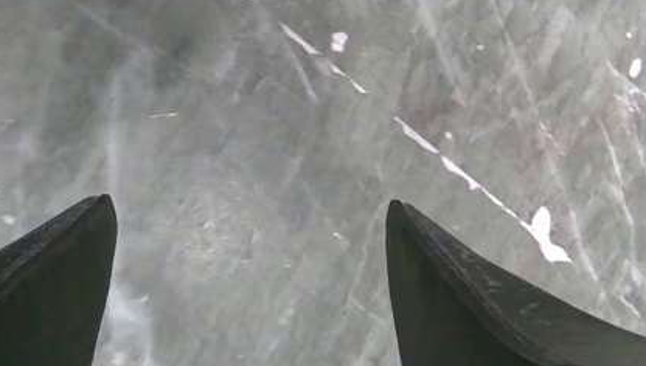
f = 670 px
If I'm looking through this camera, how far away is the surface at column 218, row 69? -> Looks like 8.8 inches.
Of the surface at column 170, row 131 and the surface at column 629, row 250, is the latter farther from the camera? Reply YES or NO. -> YES
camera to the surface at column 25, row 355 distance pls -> Somewhere near 3.8 inches.
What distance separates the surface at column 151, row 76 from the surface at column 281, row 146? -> 2.1 inches
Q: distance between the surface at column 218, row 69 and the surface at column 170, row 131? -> 1.0 inches
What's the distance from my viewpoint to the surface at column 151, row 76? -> Roughly 8.5 inches.
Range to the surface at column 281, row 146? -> It's 9.5 inches away.
